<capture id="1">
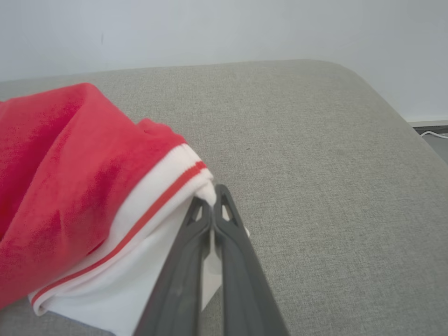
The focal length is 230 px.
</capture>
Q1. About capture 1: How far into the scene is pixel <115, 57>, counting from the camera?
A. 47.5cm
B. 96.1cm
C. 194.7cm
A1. A

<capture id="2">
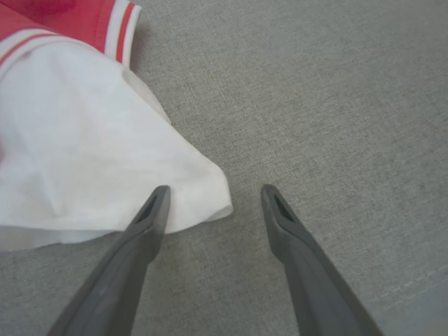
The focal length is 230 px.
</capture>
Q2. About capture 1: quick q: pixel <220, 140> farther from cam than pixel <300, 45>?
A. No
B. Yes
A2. A

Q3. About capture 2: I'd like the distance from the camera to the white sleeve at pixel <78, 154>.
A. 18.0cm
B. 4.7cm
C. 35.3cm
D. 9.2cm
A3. D

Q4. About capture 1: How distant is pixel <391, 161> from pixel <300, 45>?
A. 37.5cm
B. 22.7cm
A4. A

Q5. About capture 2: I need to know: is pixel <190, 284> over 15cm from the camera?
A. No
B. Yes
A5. A

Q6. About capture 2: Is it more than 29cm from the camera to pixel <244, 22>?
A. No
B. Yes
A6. A

